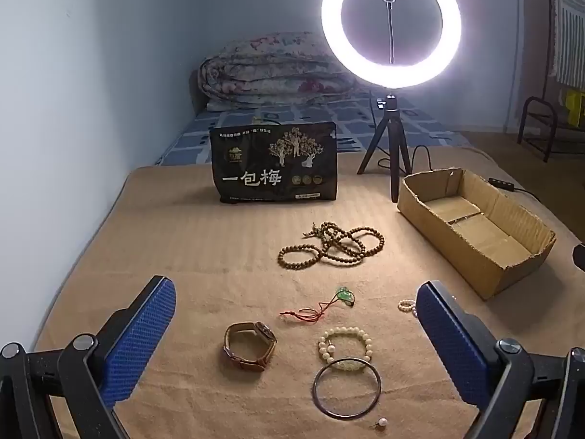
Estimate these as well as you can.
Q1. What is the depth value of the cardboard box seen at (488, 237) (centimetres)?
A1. It's roughly 42.8 centimetres from the lens.

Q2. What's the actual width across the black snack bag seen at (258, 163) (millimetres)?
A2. Approximately 142 millimetres.

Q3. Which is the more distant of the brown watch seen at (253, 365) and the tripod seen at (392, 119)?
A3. I think the tripod.

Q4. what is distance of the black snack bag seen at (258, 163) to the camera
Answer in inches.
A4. I'd say 21.6 inches.

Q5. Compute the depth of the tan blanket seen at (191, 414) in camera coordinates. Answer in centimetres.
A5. I'd estimate 23.1 centimetres.

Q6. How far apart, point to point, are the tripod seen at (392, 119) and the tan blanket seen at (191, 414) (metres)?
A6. Roughly 0.569 metres in a straight line.

